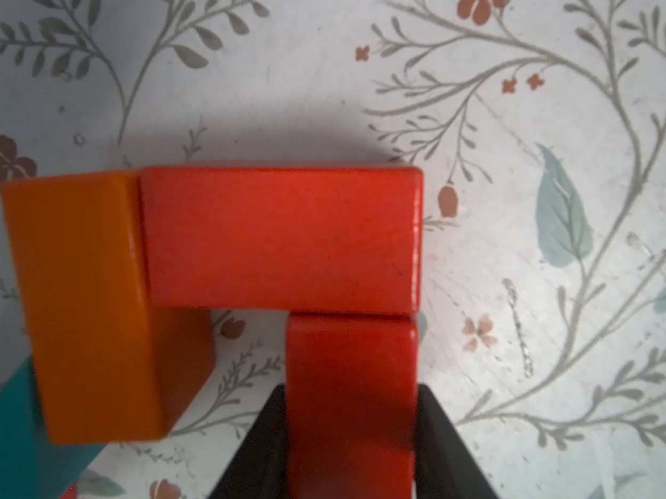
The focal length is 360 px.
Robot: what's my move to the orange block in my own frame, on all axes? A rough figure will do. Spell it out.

Six centimetres to the left; three centimetres up; zero centimetres back.

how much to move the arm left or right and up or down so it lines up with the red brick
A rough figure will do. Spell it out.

One centimetre to the left; five centimetres up.

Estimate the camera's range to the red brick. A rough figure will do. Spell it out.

Seven centimetres.

